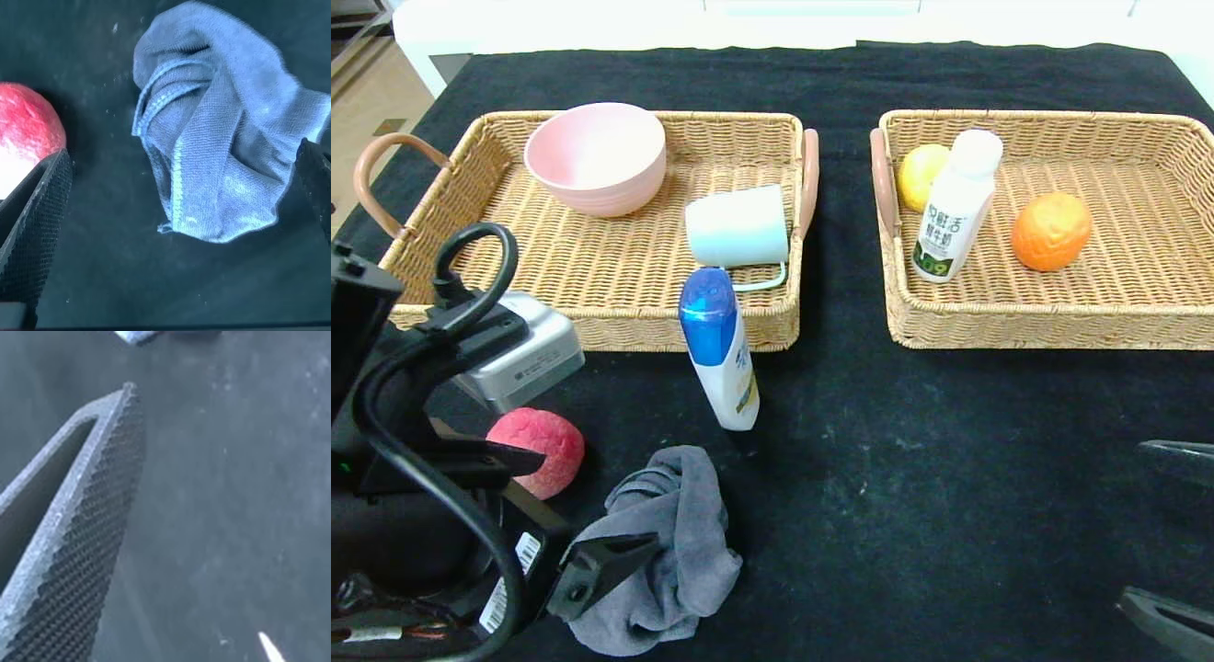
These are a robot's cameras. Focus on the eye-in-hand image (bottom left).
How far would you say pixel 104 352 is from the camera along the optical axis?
1.325 ft

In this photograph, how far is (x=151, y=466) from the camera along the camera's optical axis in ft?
1.151

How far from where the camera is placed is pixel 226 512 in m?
0.315

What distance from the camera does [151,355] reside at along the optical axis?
383 millimetres

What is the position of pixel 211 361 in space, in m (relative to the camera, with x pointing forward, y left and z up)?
(0.359, -0.025, 0.075)

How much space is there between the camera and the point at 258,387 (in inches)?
13.15

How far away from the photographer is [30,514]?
0.110 meters

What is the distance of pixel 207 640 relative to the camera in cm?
29.5

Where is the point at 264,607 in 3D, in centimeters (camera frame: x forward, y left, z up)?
(28.6, -4.4, -4.9)

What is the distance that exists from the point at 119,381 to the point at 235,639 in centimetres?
17.2

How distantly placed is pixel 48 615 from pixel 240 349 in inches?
10.91

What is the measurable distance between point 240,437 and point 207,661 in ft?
0.360

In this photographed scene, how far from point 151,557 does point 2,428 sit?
14.6 cm

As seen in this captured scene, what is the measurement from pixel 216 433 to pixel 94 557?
231 millimetres

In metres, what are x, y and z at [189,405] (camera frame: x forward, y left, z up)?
(0.354, -0.014, 0.049)

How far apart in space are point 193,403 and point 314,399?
7.0 centimetres

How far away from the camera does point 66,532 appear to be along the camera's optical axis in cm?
10.4

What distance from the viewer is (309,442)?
30.5 cm
